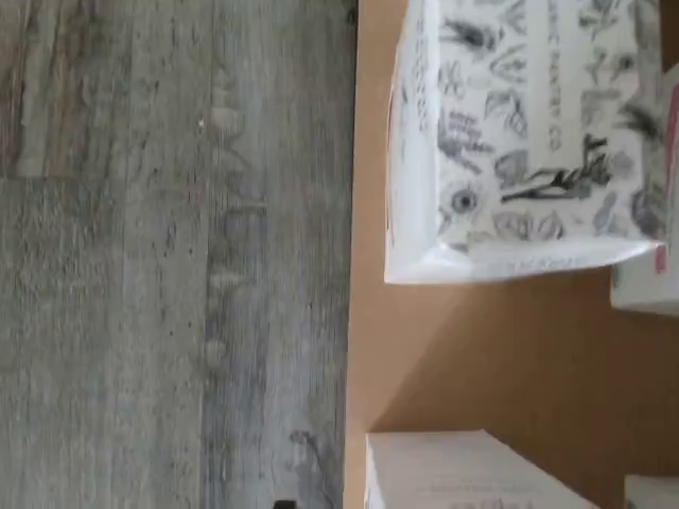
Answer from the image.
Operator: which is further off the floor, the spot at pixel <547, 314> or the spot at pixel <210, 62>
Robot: The spot at pixel <547, 314>
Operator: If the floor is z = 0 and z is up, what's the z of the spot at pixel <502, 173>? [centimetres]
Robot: 25.7 cm
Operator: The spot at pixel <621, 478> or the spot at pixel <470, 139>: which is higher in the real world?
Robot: The spot at pixel <470, 139>
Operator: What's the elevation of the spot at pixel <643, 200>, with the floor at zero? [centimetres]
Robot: 26.1 cm
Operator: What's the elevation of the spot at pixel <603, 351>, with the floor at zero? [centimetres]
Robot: 7.7 cm
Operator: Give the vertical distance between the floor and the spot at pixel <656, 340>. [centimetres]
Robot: 7.8 cm
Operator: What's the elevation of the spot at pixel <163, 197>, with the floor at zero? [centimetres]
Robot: 0.0 cm
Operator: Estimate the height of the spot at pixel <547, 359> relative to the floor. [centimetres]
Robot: 7.6 cm
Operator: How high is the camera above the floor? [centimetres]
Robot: 42.7 cm
